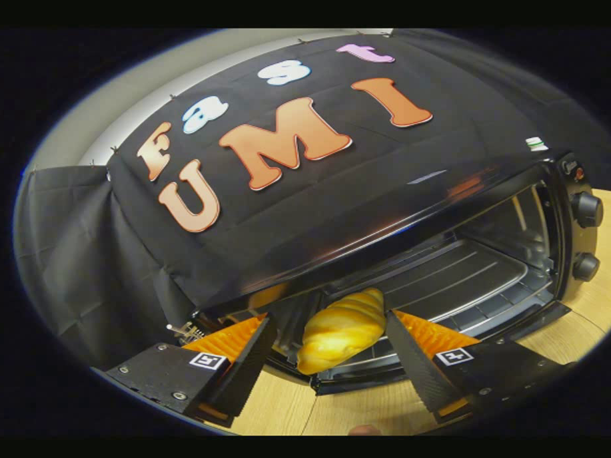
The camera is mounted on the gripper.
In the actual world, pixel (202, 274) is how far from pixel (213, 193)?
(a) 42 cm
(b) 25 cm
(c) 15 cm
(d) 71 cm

a

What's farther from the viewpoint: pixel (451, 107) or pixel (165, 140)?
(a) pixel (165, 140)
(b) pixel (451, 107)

a

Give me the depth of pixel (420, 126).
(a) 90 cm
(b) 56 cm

b

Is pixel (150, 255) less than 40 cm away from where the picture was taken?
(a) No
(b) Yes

a

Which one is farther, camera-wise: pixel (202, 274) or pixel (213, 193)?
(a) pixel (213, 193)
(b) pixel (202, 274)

b

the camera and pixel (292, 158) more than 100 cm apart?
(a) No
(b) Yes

a

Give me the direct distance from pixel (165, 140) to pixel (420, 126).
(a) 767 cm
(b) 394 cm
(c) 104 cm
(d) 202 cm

c

